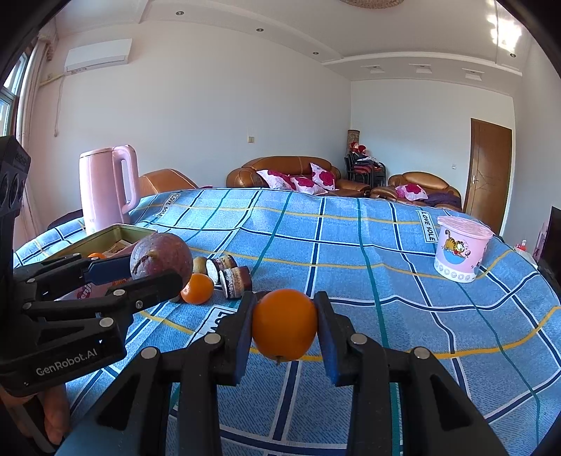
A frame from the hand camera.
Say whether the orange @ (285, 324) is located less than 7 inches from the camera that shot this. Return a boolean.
true
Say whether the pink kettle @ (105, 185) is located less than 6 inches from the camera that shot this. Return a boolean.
false
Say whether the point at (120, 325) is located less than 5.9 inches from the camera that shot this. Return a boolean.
true
